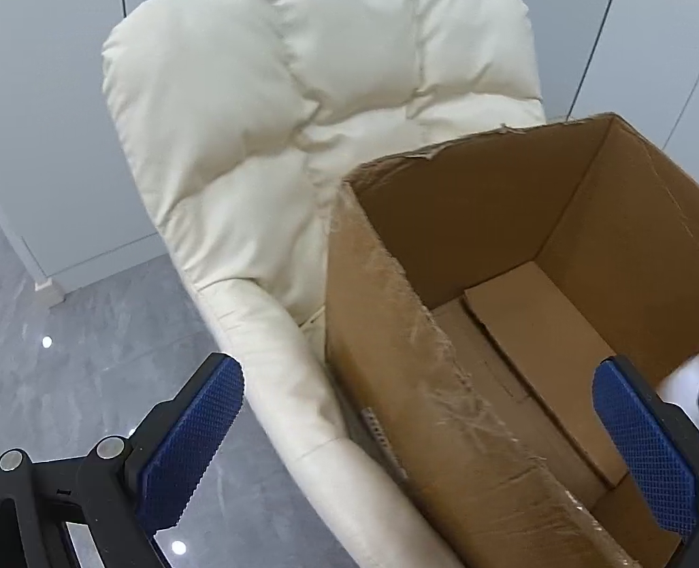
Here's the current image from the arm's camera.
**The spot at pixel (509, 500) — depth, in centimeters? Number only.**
15.2

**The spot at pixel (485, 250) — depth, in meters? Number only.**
0.384

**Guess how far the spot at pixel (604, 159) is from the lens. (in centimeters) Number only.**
33.9

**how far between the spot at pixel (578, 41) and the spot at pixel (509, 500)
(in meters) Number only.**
1.521

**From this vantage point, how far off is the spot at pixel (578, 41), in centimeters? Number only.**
111.2

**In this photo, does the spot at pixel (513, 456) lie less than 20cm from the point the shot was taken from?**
Yes.

